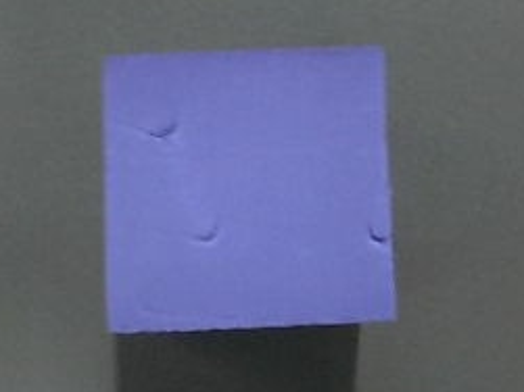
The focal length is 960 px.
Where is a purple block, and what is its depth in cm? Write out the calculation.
Location: (245, 157)
Edge pixels: (107, 194), (387, 184)
Size in the image = sqrt((387 - 107)^2 + (194 - 184)^2) = 280 px
Real size: about 5.9 cm
Distance from the camera = focal length * real size / size in the image = 960 * 5.9 / 280 = 20.2 cm
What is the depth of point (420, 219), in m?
0.263
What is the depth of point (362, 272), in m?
0.202
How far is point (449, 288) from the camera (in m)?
0.262
